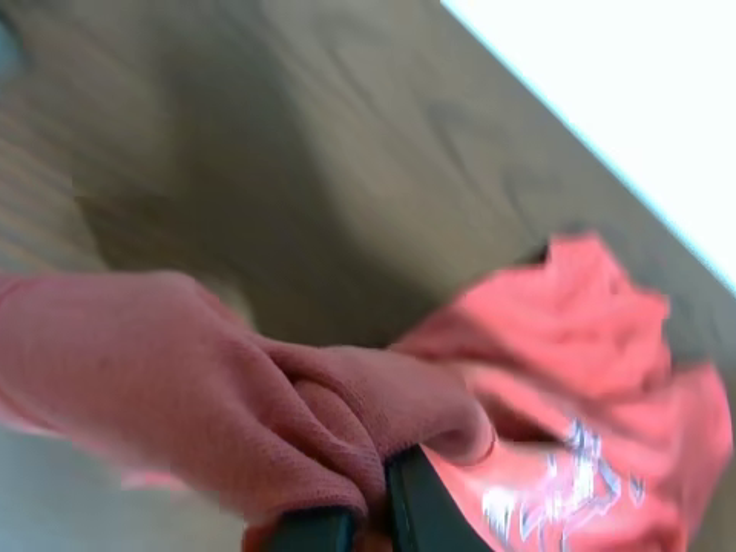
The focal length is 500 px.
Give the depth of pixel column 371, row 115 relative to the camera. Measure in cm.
35.9 centimetres
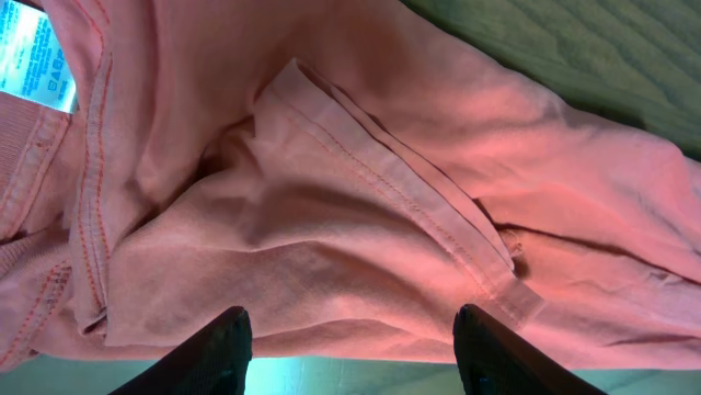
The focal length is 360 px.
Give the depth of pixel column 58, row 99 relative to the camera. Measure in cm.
13.9 centimetres
